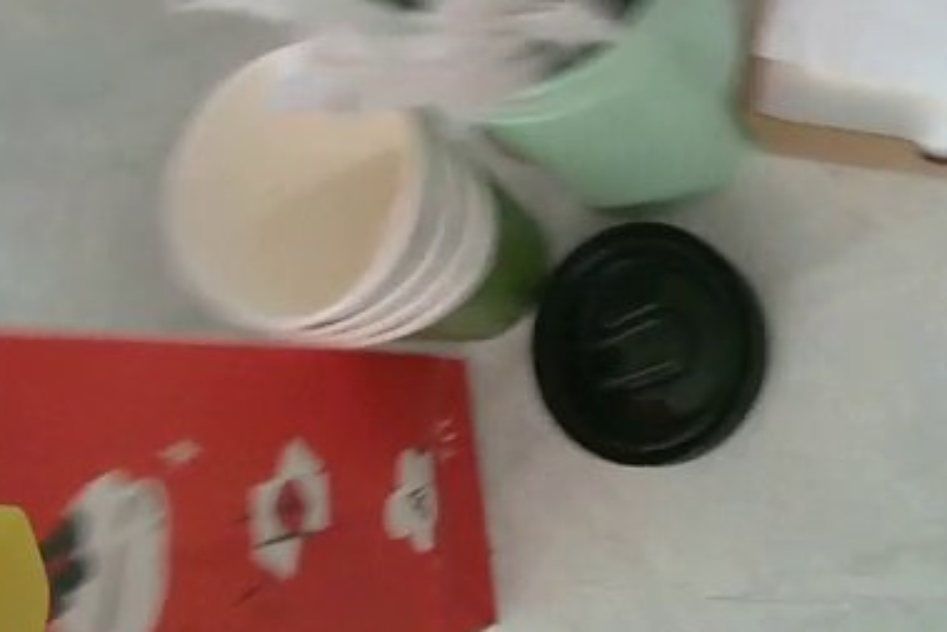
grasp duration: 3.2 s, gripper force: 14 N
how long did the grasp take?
The grasp took 3.2 s.
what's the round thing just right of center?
It's a black plastic lid, like one for a coffee cup.
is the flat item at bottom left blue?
No, it's red.
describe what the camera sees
A blurry view of a pale surface with a stack of paper cups, a round black lid, a mint green container with whitish stuff in it, and a red item with white markings.
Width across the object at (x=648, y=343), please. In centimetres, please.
approx. 9.0 cm
